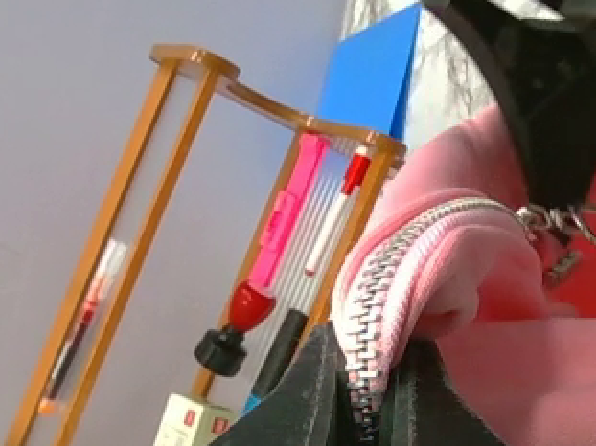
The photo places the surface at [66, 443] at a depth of 55 centimeters.
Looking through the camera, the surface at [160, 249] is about 81 centimeters away.
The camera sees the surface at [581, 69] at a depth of 29 centimeters.
